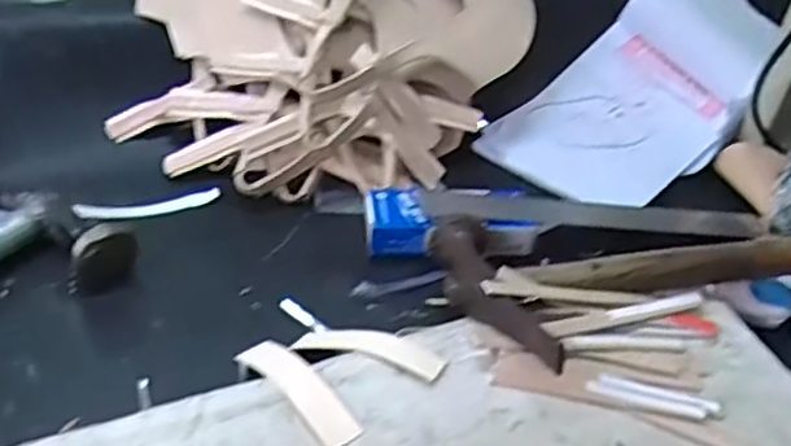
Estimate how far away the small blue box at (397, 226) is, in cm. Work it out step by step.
Edge pixels: (365, 223), (432, 223)
Real size ≈ 4.2 cm
Size in pixels = 432 - 365 = 67 px
Focal length ≈ 790 px
Distance = focal length · real size / size in pixels = 790 · 4.2 / 67 = 49.5 cm
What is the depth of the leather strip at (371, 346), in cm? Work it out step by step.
Edge pixels: (306, 333), (445, 367)
Real size ≈ 7.3 cm
Size in pixels = √((445 - 306)² + (367 - 333)²) = 143 px
Distance = focal length · real size / size in pixels = 790 · 7.3 / 143 = 40.3 cm
